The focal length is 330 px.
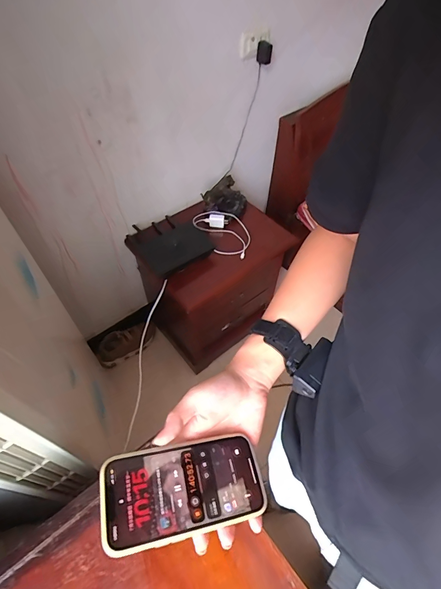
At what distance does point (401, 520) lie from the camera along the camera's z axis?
10.58 inches

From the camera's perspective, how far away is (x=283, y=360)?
391 millimetres

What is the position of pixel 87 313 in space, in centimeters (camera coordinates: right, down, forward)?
(-53.3, 7.6, 132.7)

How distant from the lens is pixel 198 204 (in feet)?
4.457

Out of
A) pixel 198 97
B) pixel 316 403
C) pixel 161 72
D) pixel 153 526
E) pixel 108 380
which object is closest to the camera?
pixel 153 526

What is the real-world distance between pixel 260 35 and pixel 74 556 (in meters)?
1.394

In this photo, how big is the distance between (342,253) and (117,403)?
3.928 ft

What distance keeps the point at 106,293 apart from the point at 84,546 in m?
0.956

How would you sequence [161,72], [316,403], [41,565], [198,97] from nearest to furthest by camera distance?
[316,403], [41,565], [161,72], [198,97]

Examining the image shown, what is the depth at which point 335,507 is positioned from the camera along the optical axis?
345mm

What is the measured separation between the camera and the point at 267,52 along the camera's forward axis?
3.488ft

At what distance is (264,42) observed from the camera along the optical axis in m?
1.077

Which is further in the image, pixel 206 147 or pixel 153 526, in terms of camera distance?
pixel 206 147

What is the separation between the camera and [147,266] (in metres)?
1.164

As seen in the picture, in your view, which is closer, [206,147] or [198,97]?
[198,97]

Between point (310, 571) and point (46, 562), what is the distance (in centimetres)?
80.1

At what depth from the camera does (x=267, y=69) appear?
44.79 inches

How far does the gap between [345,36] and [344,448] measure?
1.459m

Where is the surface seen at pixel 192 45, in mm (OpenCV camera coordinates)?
(-72, -646, 863)

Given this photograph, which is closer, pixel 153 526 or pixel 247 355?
pixel 153 526

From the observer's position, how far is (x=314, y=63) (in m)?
1.227

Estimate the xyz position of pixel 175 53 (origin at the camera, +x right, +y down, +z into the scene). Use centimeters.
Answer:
(-11.2, -59.6, 82.2)

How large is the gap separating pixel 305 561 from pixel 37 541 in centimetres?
81.2
